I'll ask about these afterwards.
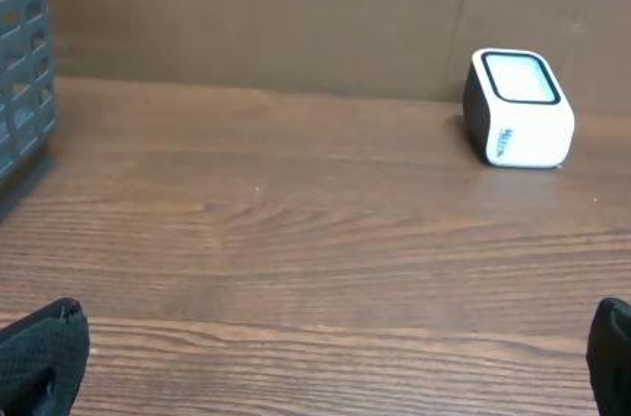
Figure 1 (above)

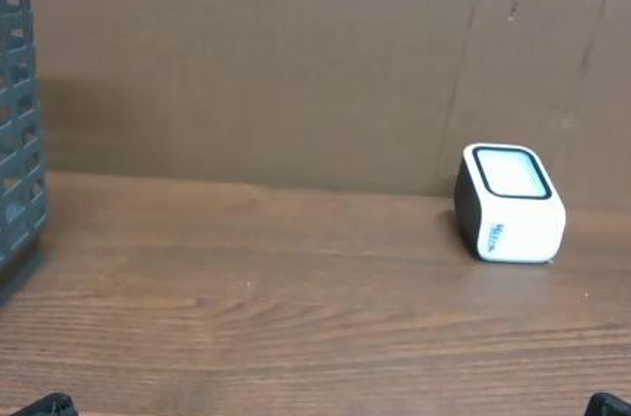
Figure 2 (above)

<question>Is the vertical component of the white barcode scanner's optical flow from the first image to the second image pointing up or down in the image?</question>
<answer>Down</answer>
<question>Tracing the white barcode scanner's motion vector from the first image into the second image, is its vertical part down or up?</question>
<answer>Down</answer>
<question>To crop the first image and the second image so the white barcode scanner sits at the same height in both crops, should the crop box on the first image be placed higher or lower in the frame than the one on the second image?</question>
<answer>Higher</answer>
